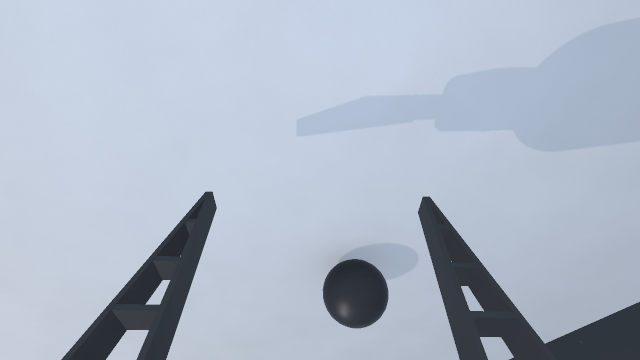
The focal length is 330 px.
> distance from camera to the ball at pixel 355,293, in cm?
It's 19.5 cm away.
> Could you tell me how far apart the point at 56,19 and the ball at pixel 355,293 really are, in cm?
I'd say 19.0 cm.
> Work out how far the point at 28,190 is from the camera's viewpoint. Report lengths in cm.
Roughly 17.3 cm from the viewpoint.
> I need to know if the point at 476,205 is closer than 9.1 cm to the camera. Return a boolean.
false
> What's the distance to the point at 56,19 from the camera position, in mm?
Close to 124 mm.
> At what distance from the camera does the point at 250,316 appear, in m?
About 0.265 m.
